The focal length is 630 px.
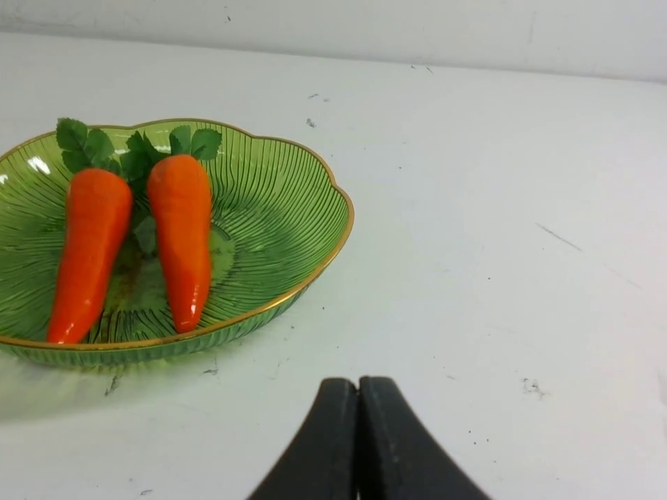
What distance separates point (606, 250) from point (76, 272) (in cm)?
33.4

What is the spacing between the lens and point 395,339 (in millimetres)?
348

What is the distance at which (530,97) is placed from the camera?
2.174 ft

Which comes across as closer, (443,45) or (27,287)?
(27,287)

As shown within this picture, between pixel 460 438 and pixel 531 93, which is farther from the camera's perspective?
pixel 531 93

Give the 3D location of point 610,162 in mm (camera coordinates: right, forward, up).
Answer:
(236, 540, 75)

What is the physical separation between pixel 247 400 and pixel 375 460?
228mm

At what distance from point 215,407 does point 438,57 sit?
1.839ft

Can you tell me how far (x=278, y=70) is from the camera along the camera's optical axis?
71.2cm

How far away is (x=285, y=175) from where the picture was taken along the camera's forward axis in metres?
0.452

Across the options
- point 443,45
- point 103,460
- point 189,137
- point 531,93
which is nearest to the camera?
point 103,460

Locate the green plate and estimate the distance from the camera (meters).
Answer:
[269,180], 0.459 meters

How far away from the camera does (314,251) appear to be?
15.18 inches

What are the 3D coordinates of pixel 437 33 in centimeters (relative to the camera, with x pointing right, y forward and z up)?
(11.8, 72.4, 24.7)

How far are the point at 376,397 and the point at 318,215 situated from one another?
31.2 centimetres

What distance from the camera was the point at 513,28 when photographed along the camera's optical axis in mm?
708

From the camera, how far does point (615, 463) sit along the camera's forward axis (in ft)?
0.931

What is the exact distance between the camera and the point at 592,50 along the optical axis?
27.92 inches
